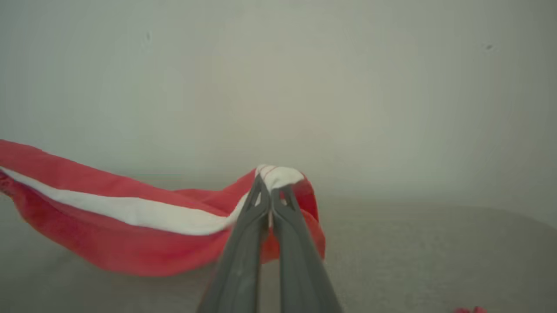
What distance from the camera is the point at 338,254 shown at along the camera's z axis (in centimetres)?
24.7

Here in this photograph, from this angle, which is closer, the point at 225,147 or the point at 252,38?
the point at 252,38

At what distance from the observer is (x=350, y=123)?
0.428m

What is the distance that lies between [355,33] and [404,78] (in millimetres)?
115

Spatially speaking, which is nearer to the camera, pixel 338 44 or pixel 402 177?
pixel 338 44

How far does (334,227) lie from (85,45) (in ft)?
2.143

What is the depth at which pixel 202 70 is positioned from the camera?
0.439m

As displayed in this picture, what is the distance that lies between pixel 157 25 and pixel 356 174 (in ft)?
1.680

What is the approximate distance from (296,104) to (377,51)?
16.5 centimetres

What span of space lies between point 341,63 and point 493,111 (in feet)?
0.917

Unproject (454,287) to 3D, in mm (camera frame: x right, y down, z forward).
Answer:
(176, 115, 207)

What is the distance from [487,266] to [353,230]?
148mm

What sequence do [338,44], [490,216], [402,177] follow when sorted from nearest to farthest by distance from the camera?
[490,216]
[338,44]
[402,177]

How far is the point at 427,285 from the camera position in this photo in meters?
0.209

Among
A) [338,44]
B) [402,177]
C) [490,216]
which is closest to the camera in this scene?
[490,216]

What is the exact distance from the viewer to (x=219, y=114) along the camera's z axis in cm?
47.2

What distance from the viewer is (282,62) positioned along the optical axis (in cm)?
39.8

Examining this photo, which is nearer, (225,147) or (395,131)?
(395,131)

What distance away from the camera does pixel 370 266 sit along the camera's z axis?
0.761 ft

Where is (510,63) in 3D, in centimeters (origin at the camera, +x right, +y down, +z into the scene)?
(36.8, -17.5, 31.7)

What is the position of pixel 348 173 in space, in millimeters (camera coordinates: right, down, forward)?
(153, 1, 473)

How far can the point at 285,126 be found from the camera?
0.453m

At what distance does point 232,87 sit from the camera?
44.2cm
